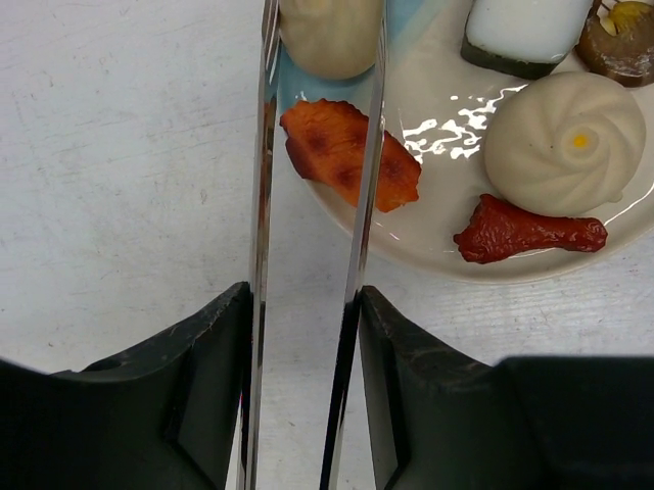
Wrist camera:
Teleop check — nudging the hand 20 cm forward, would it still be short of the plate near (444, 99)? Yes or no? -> No.
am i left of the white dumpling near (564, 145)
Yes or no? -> Yes.
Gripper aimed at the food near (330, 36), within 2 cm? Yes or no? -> No.
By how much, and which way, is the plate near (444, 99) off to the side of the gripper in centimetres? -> 6.5 right
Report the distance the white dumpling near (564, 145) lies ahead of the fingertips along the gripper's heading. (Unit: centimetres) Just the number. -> 4.5
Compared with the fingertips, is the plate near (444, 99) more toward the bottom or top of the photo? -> Top.
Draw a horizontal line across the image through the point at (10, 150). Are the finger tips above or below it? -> Below.
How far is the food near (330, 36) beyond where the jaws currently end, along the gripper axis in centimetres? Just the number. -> 9.0
